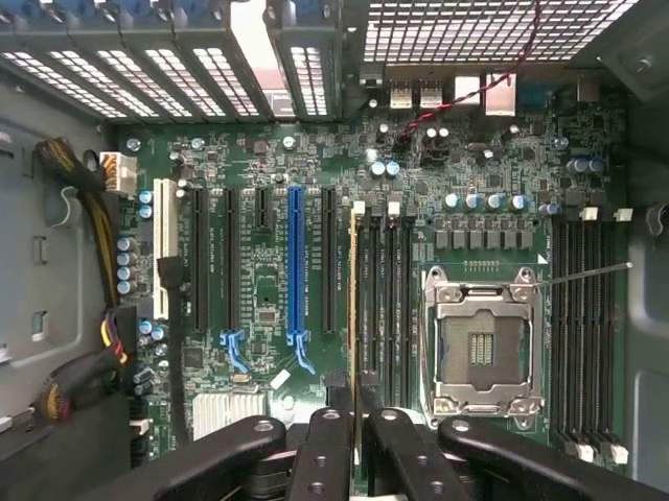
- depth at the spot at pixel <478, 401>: 25.6 cm.
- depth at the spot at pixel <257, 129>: 26.4 cm.
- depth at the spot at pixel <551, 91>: 25.2 cm.
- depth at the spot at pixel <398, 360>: 26.0 cm.
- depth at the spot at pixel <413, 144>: 26.1 cm.
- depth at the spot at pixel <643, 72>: 19.8 cm.
